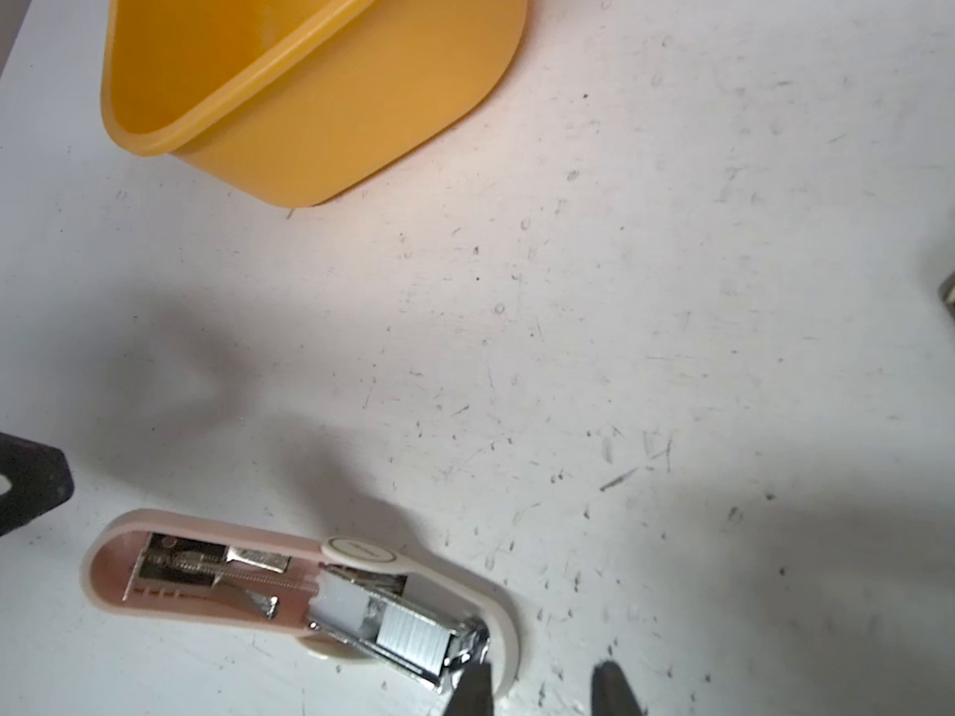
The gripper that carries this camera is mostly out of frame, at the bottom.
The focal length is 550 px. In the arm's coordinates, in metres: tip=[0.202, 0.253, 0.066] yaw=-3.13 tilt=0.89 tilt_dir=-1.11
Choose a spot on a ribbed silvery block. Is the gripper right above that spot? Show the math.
Ribbed silvery block: pixel (408, 638)
Spot straight below the gripper: (636, 645)
Gap right in the picture: about -0.059 m
Gap up in the picture: about 0.001 m
Picture right, in the arm's axes = (cos(yaw), sin(yaw)) = (cos(-3.13), sin(-3.13)) = (-1.000, -0.012)
Picture up, in the arm's axes = (-sin(yaw), cos(yaw)) = (0.012, -1.000)
Move = gap right * picture right + gap up * picture up = -0.059 * (-1.000, -0.012) + 0.001 * (0.012, -1.000) = (0.059, 0.000) m
Goal = tip + move = (0.202, 0.253) + (0.059, 0.000) = (0.261, 0.253) m
Length of the move = sqrt(0.059^2 + 0.000^2) = 0.059 m
Lined up (within 0.02 m)? 0.059 >= 0.02, so no
